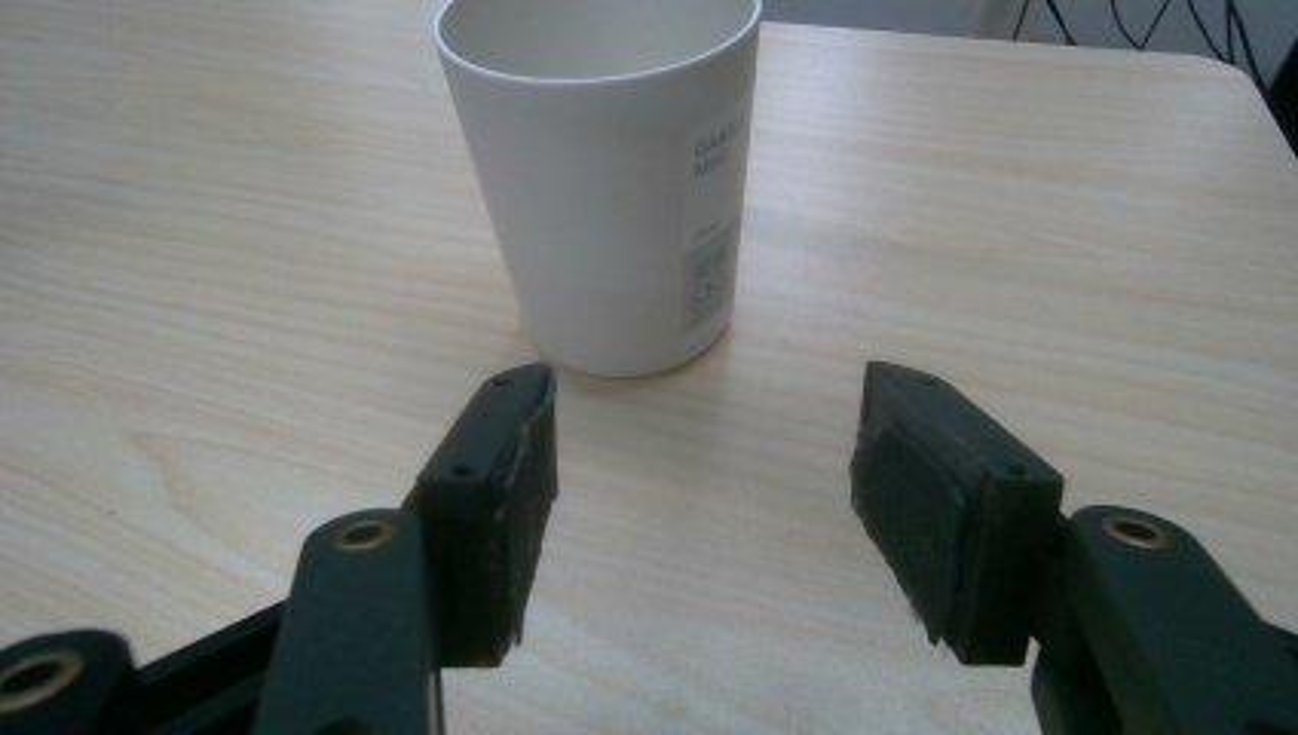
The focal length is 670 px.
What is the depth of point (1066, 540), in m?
0.07
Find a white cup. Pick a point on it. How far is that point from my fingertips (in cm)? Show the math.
Where the fingertips would meet: at (701, 407), depth ≈ 11.2 cm
White cup: at (601, 84), depth ≈ 13.3 cm
Forward = object depth - fingertip depth = 13.3 - 11.2 = 2.1 cm
Right of the fingertips ≈ -1.8 cm
Down from the fingertips ≈ -6.3 cm
Straight-line distance = √(forward² + right² + down²) = √(2.1² + (-1.8)² + (-6.3)²) = 6.9 cm
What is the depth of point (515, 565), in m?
0.07
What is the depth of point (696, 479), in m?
0.18
